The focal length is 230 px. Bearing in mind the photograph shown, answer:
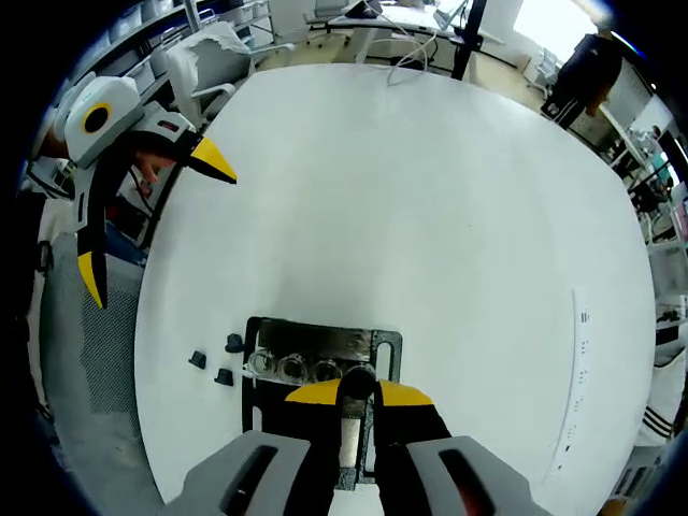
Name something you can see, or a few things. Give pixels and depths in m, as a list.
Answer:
- small dark stopper (357, 381): 0.117 m

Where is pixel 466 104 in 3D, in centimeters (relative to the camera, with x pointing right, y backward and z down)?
(20.1, -29.1, -30.3)

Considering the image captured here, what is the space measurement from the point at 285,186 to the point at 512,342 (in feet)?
0.967

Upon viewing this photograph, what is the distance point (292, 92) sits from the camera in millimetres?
290

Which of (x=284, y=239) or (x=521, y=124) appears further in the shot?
(x=521, y=124)

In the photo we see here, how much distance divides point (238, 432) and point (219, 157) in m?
0.248

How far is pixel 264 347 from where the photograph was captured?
143 millimetres

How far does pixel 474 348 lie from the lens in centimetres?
18.6

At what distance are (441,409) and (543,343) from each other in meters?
0.143

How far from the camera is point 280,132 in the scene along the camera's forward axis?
25.7cm

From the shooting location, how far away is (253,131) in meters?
0.261

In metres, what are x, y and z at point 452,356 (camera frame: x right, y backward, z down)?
(0.089, -0.184, 0.076)

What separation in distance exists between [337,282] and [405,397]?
13.2cm

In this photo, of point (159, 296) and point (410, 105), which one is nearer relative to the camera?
point (159, 296)

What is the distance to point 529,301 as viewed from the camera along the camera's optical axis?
197 millimetres

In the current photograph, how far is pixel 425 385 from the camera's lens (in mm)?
177

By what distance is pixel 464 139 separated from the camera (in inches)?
10.24

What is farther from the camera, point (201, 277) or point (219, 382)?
point (201, 277)
